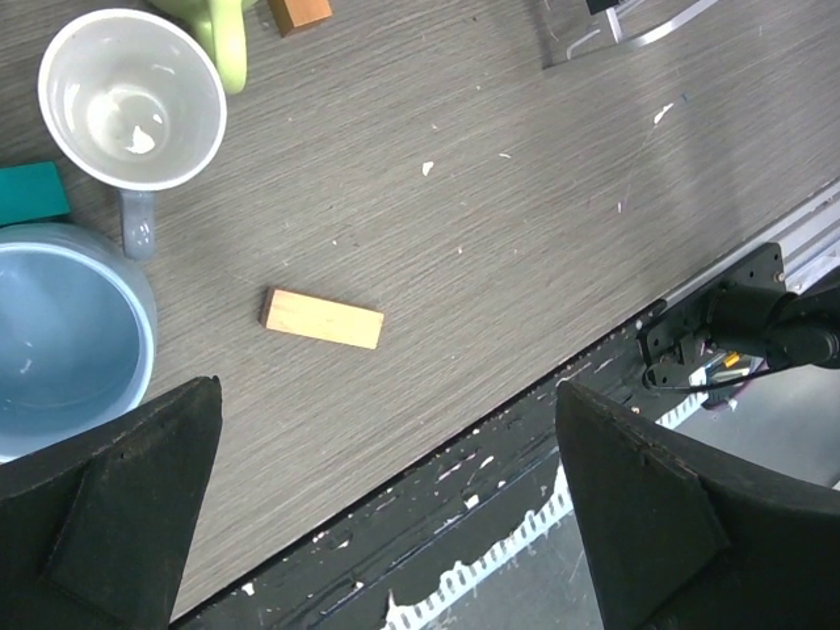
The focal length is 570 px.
From the camera's view, which way, right or left, would the teal block near (0, 197) need to slide to meet the gripper?
right
After swapping the teal block near (0, 197) with the wooden block near (322, 318), is the teal block near (0, 197) on the right or left side of the wooden block near (322, 318), as seen by the camera?
right
